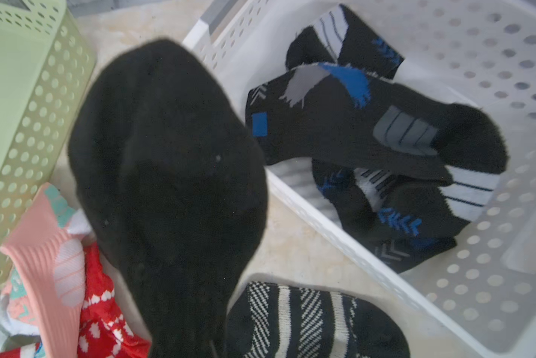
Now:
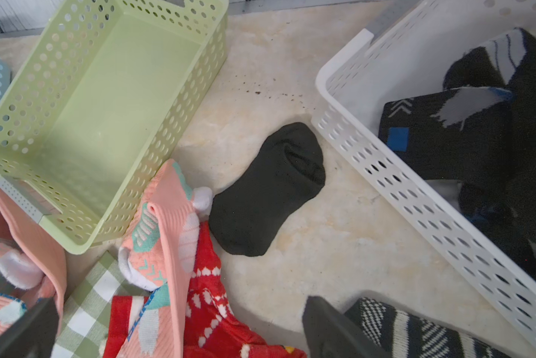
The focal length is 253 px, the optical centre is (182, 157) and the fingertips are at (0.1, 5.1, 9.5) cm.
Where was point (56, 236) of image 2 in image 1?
out of view
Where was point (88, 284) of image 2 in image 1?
out of view
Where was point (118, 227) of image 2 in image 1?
out of view
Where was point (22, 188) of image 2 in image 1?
out of view
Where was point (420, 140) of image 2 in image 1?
[275, 122]
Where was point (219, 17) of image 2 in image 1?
[60, 20]
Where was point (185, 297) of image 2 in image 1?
[73, 335]
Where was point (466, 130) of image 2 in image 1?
[306, 107]
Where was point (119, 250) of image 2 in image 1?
[0, 299]
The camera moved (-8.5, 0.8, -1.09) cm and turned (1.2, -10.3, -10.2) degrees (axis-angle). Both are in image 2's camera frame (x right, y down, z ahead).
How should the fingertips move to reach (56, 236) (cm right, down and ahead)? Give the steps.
In image 1: out of view, so can't triangulate
Depth by eye ≈ 25.3 cm
Right of the camera ≈ -12.5 cm
Down from the camera ≈ 7.3 cm
From the fingertips = (right, down, depth) - fingertips = (-12.5, 7.3, 25.3) - (0.1, 5.1, 9.5) = (-12.6, 2.2, 15.8) cm
Is that point where the fingertips would close? no
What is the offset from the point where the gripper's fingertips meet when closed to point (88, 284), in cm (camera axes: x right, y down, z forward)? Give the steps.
In image 1: out of view, so can't triangulate
Depth by eye ≈ 30.1 cm
Right of the camera ≈ -11.1 cm
Down from the camera ≈ 14.0 cm
From the fingertips = (right, down, depth) - fingertips = (-11.1, 14.0, 30.1) - (0.1, 5.1, 9.5) = (-11.2, 8.9, 20.6) cm
Is that point where the fingertips would close? no
